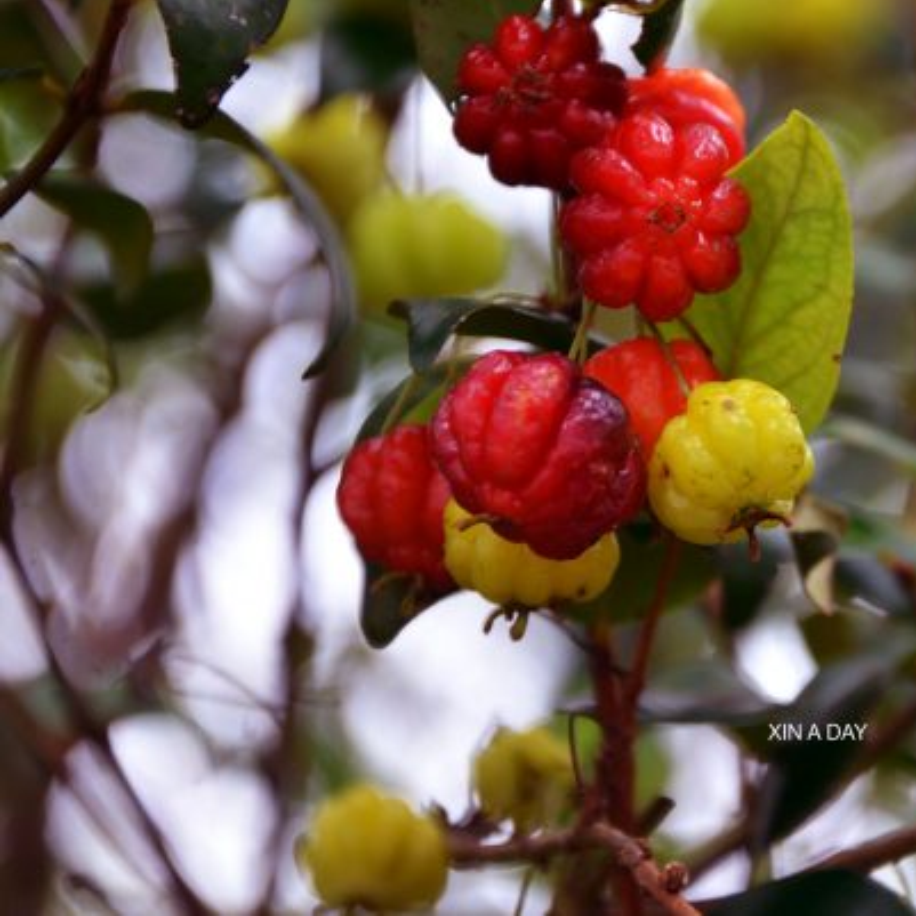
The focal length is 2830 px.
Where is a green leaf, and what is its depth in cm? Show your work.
Pixel: (786, 272)
Opposite edges: (798, 113), (805, 428)
Apparent span = √((805 − 798)² + (428 − 113)²) = 315 px
Real span ≈ 4.2 cm
Depth = focal length × real span / apparent span = 2830 × 4.2 / 315 = 37.7 cm
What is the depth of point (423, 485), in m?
0.370
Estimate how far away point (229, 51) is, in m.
0.347
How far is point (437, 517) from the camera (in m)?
0.370
